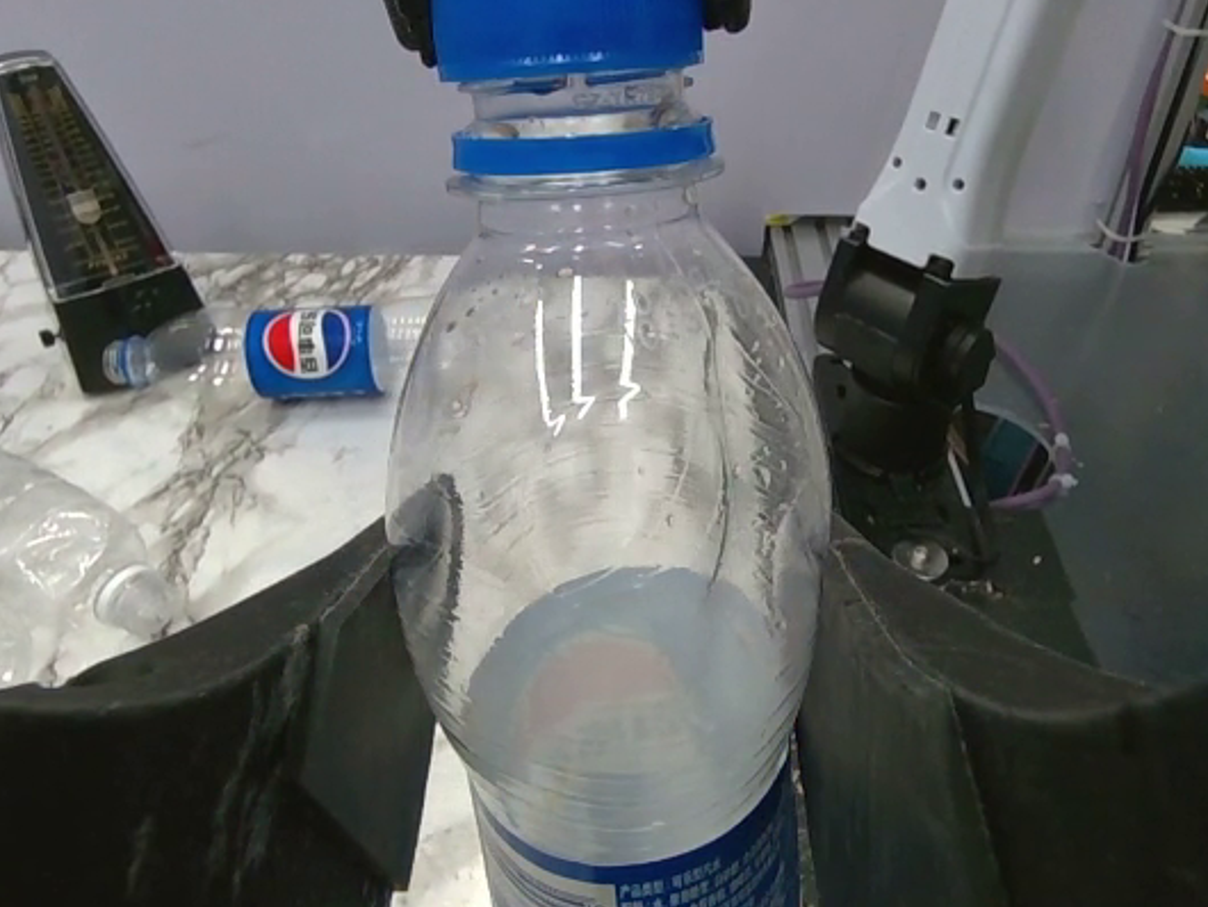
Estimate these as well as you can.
Of the blue cap at [527, 10] and the blue label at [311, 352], the narrower object in reality is the blue cap.
If the blue-labelled bottle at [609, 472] were picked up and set down at the blue label, it would have traveled across the image to the left.
In this photo, the way the blue label must go, left or right, to reach the blue cap at [527, 10] is right.
the depth move for the blue label to reach the blue cap at [527, 10], relative to the camera, is closer
the blue-labelled bottle is the destination; in depth from the camera, the blue label goes closer
The vertical direction in the picture that takes the blue cap at [527, 10] to the blue-labelled bottle is down.
